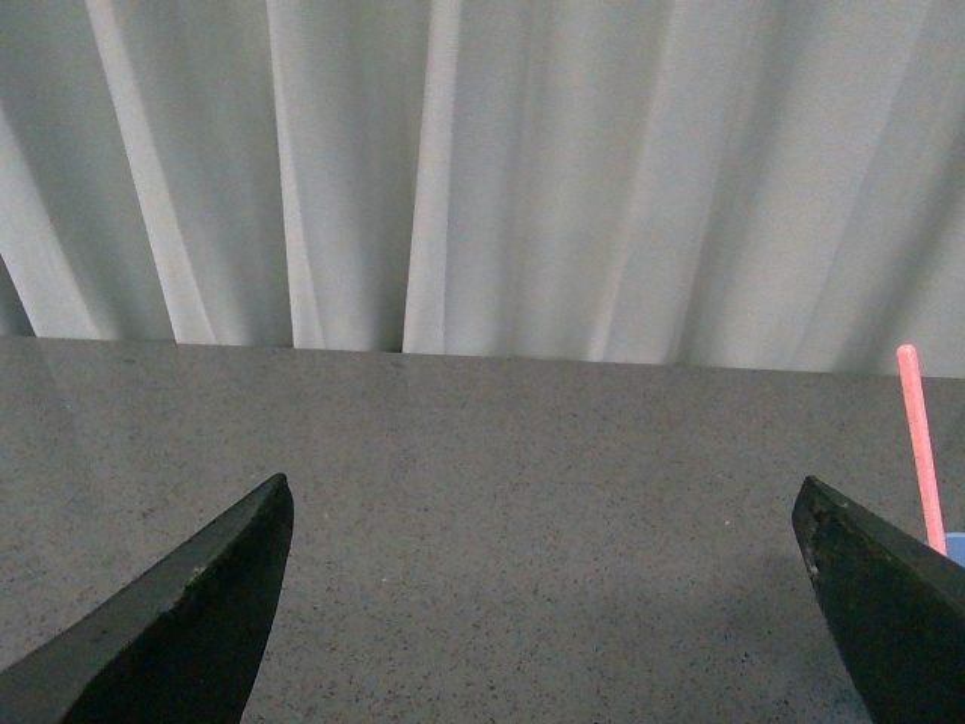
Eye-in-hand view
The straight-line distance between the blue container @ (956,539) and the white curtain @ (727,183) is 379 millimetres.
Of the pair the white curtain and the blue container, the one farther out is the white curtain.
